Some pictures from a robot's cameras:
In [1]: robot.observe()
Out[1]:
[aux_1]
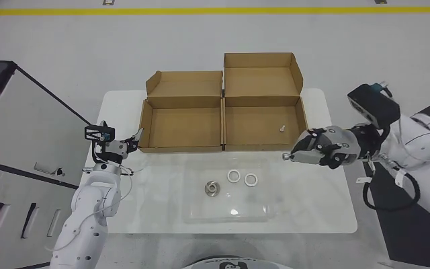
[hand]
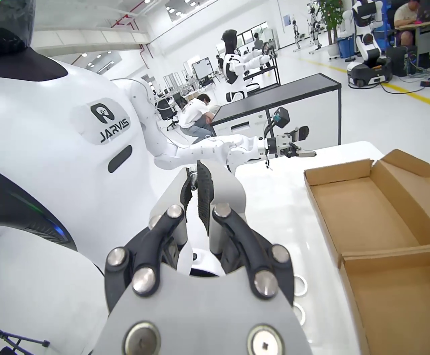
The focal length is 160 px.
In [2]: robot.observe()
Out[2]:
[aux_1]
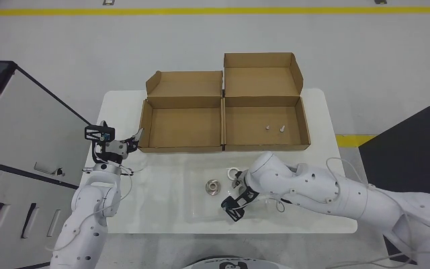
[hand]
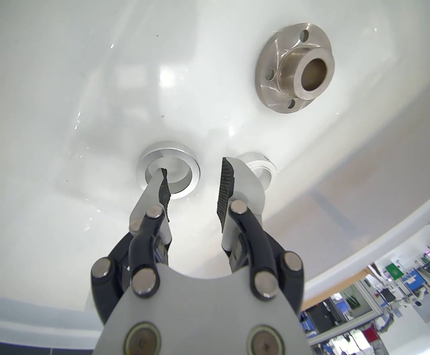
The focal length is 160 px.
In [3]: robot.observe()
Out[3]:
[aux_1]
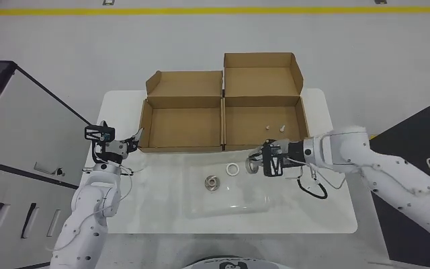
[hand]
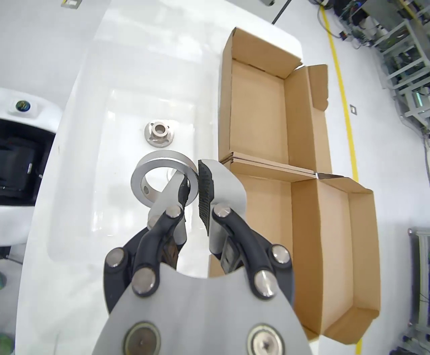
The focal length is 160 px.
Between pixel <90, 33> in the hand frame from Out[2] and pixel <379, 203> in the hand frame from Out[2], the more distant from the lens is pixel <379, 203> in the hand frame from Out[2].
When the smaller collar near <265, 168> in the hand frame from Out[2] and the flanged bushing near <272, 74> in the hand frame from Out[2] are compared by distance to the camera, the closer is the flanged bushing.
